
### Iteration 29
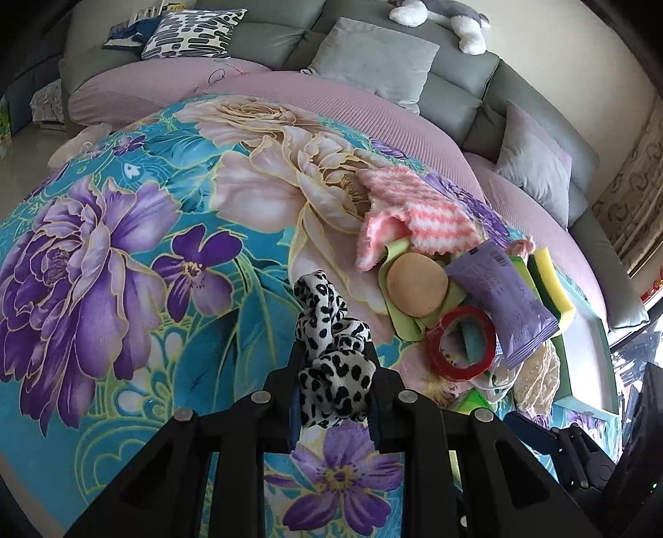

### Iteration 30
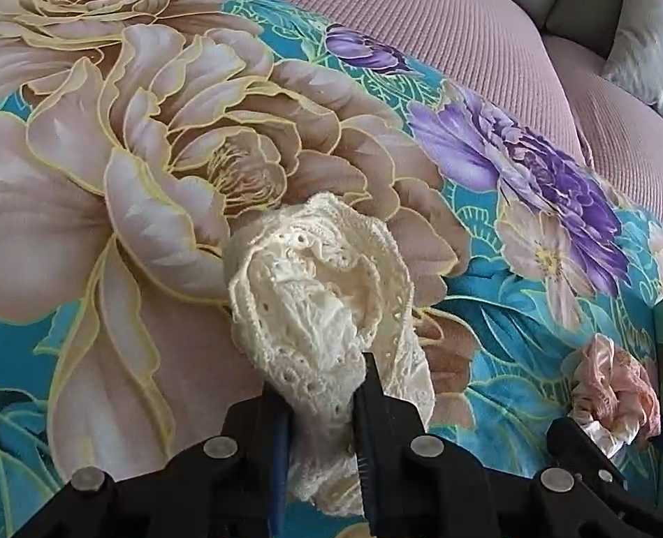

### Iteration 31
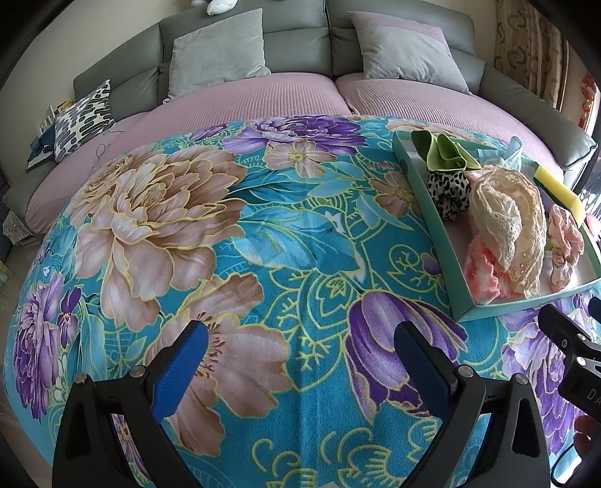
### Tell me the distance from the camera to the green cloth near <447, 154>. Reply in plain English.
Its depth is about 16.5 centimeters.

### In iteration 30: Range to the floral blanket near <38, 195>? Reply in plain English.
Close to 15.5 centimeters.

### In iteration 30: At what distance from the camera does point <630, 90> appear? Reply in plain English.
Somewhere near 57.4 centimeters.

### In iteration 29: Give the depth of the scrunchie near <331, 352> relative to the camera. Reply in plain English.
10.2 centimeters.

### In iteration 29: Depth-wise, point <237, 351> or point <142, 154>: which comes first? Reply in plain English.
Point <237, 351>, I think.

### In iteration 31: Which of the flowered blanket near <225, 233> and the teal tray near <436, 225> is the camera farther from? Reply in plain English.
It would be the flowered blanket.

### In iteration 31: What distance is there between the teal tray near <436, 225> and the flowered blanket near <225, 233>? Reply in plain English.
Somewhere around 17.8 centimeters.

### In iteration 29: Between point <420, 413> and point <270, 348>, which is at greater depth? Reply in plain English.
Point <270, 348>, I'd say.

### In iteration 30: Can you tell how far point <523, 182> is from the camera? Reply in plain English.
28.2 centimeters, roughly.

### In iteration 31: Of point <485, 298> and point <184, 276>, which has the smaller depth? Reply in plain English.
Point <485, 298> is the nearer one.

